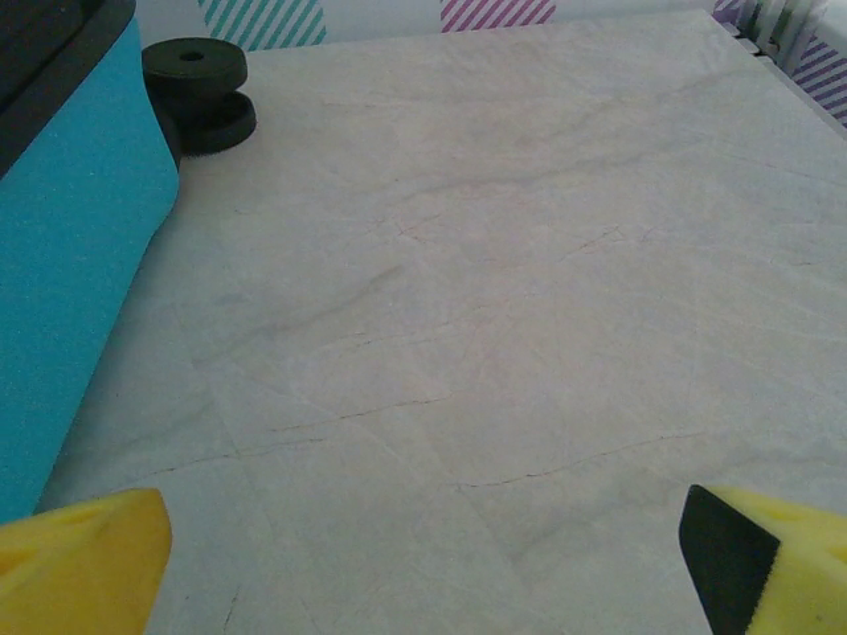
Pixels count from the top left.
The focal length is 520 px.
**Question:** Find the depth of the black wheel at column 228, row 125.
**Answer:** approx. 297 mm

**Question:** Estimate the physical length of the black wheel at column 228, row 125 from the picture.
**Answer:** approx. 49 mm

